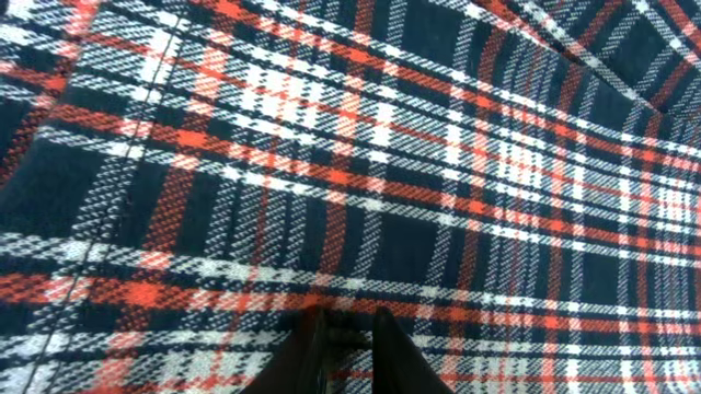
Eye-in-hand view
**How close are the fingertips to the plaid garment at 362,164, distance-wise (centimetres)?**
6.9

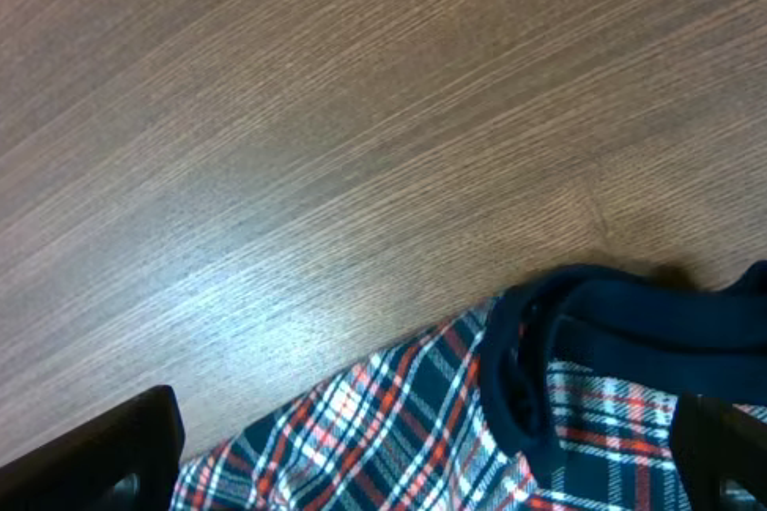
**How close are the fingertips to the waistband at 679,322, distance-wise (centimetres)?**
14.2

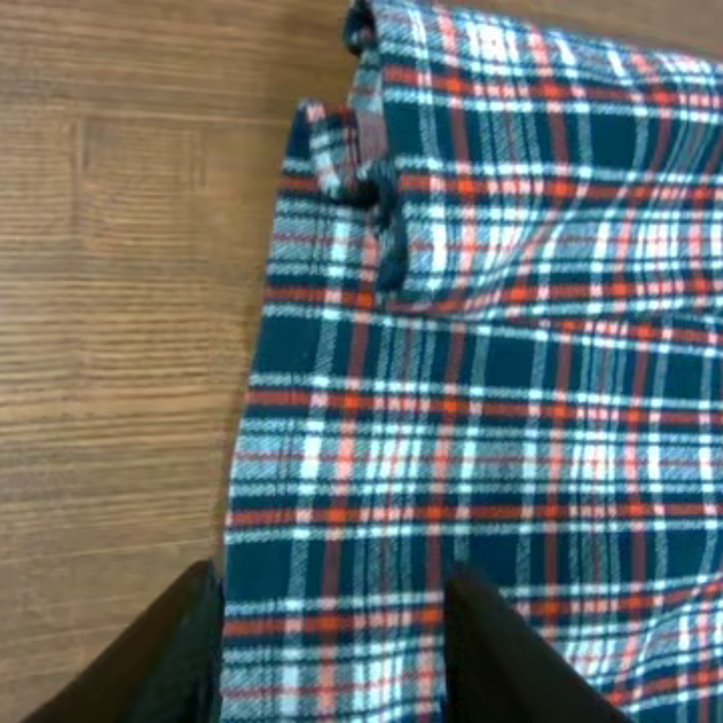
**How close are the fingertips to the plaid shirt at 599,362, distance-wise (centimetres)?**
19.5

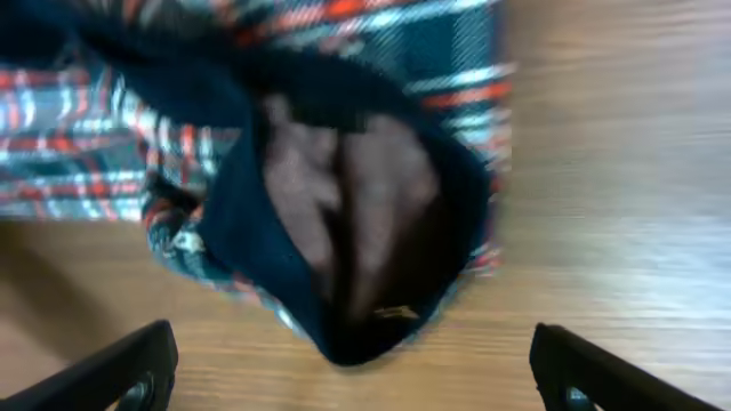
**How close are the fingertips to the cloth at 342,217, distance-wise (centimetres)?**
8.5

